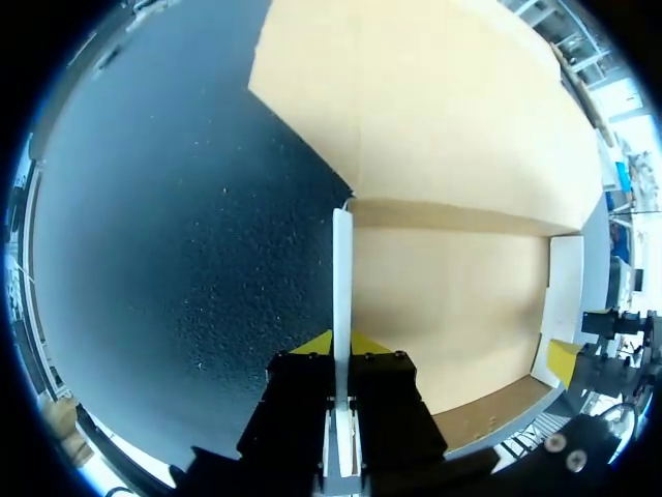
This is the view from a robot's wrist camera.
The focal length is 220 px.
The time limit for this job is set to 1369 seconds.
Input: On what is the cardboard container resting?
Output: The cardboard container is resting on a dark tabletop.
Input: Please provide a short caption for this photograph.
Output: Robot handling an open cardboard box
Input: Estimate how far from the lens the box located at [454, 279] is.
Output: approx. 11.6 centimeters
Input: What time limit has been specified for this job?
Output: The specified time limit is 1369 seconds.
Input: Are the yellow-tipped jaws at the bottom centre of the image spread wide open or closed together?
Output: The jaws are closed together on the white edge between them.
